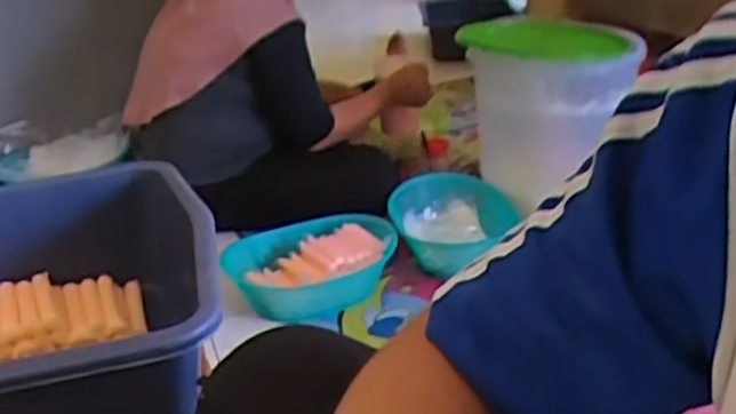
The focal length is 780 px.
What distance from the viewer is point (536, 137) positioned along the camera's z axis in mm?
1594

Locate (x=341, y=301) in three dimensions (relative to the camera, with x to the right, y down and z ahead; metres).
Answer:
(-0.048, 0.169, 1.403)

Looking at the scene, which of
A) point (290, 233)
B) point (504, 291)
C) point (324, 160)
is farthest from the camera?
point (324, 160)

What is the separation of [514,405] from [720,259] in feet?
0.45

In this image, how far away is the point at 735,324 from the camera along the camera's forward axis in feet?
0.95

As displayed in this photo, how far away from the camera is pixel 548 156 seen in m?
1.59

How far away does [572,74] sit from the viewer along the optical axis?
5.089 ft

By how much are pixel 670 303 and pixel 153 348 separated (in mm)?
375

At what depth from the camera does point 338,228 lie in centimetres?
152.0

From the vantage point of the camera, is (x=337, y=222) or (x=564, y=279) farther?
(x=337, y=222)

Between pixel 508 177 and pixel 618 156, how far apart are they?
1.30m

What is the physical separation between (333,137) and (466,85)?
3.494ft

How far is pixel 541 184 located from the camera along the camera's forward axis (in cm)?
157.2

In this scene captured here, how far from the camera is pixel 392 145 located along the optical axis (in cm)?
212.9

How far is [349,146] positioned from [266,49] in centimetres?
33.1

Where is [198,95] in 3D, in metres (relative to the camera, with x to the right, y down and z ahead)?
(-0.373, -0.245, 1.720)

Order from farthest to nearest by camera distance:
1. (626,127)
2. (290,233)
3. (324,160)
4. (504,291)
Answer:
(324,160), (290,233), (504,291), (626,127)

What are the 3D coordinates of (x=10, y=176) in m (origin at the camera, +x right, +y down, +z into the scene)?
(-1.010, -0.086, 2.214)

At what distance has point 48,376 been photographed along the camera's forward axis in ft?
1.78

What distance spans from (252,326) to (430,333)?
3.153ft

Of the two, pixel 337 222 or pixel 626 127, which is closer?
pixel 626 127

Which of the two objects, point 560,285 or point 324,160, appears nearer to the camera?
point 560,285

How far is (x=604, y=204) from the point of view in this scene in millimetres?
338
